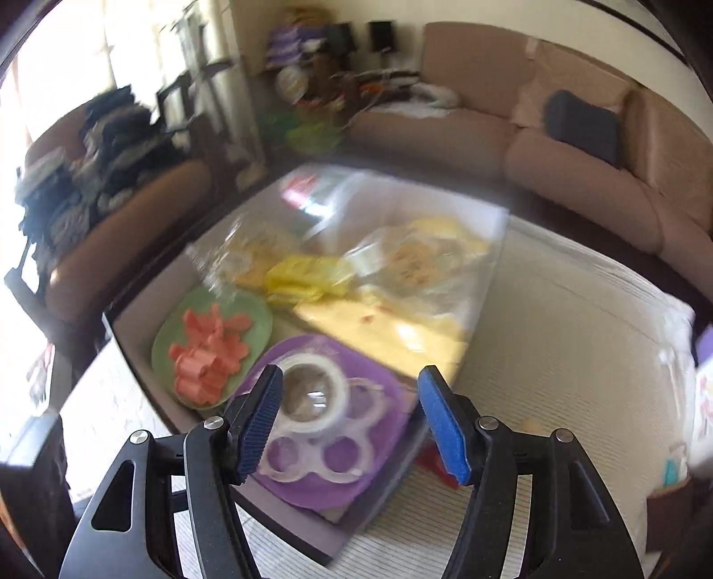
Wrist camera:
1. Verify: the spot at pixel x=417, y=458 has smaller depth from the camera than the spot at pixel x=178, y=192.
Yes
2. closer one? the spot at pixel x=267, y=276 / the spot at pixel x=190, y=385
The closer one is the spot at pixel x=190, y=385.
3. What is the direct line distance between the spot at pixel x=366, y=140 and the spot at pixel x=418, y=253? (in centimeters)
Close to 86.4cm.
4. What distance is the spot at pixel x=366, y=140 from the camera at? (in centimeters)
93.8cm from the camera.
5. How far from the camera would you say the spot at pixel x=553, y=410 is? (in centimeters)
It's about 20.0cm away.
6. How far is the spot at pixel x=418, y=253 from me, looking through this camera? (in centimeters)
Maybe 27.4cm.
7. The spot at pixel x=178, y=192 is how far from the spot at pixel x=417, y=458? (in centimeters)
Approximately 91.8cm.
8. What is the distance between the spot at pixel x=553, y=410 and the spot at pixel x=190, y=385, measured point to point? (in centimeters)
roughly 33.6cm
